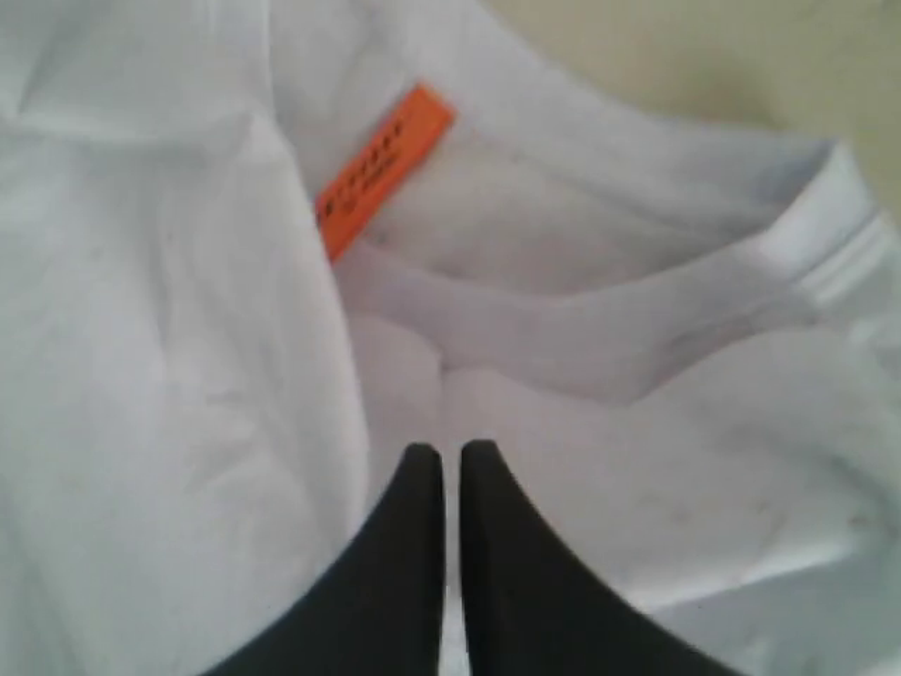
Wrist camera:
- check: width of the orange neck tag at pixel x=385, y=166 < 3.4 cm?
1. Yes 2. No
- 1
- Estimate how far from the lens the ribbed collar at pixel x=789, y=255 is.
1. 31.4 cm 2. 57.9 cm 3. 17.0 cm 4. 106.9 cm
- 3
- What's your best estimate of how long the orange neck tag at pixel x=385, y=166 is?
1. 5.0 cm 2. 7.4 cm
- 1
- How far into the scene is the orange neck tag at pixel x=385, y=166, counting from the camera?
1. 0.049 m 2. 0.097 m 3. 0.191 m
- 3
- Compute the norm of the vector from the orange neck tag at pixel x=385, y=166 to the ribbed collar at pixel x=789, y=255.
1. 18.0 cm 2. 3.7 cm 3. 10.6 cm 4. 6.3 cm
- 3
